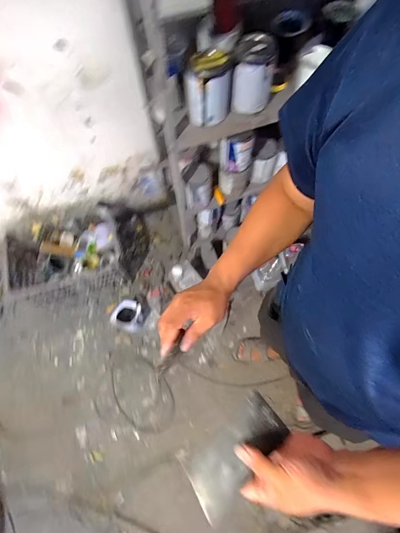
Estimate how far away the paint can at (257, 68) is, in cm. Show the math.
Edges: (257, 32), (251, 114)
Actual span ~ 21.4 cm
Span in the image = sqrt((257 - 251)**2 + (114 - 32)**2) = 82 px
Focal length ~ 260 px
Depth = focal length * actual span / span in the image = 260 * 21.4 / 82 = 67.9 cm
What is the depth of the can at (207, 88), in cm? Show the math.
Edges: (207, 50), (207, 126)
Actual span ~ 19.4 cm
Span in the image = 126 - 50 = 76 px
Depth = focal length * actual span / span in the image = 260 * 19.4 / 76 = 66.4 cm
